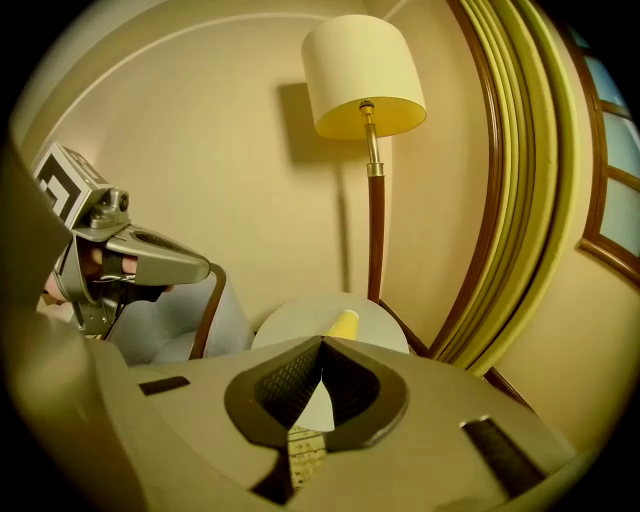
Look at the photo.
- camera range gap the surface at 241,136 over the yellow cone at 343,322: 3.6 inches
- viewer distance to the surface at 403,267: 35.5 inches
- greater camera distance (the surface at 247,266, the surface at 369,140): The surface at 247,266
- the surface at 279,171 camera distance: 25.2 inches
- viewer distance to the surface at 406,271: 34.7 inches
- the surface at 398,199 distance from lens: 32.0 inches
